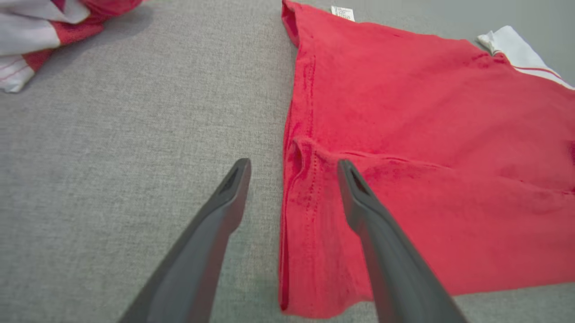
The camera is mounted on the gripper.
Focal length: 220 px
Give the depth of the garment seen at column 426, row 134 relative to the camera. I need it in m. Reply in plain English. I'd say 0.177 m.
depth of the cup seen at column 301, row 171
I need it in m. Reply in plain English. I'd need a view that shows the cup, and this one doesn't.
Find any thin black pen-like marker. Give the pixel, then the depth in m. I don't see the thin black pen-like marker anywhere in the frame.
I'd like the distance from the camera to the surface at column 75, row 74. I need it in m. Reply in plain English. About 0.140 m from the camera.
